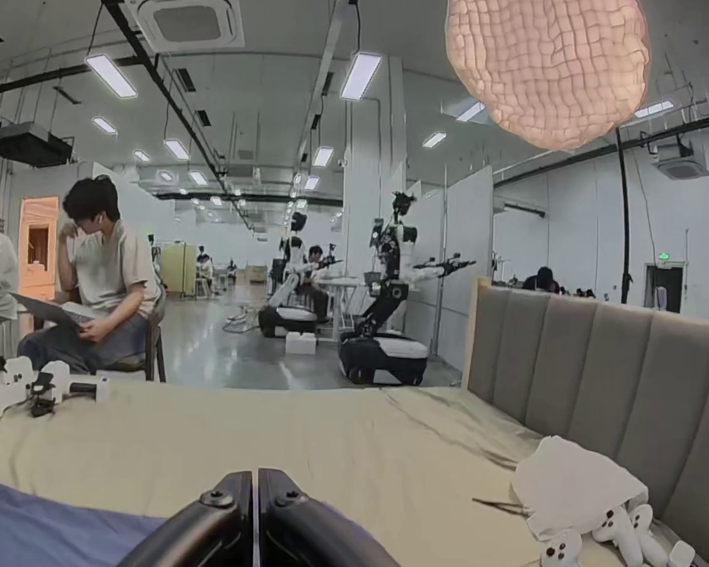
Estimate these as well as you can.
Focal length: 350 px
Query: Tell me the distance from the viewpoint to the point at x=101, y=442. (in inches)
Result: Its depth is about 20.8 in.
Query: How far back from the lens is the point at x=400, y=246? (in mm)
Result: Roughly 2691 mm from the viewpoint.
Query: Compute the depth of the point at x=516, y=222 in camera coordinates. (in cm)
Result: Somewhere near 832.3 cm.
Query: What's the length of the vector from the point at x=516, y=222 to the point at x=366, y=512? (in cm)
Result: It comes to 900.0 cm.
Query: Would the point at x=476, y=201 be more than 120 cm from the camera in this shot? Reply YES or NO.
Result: YES.
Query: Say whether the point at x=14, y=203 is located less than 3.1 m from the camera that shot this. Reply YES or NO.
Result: NO.
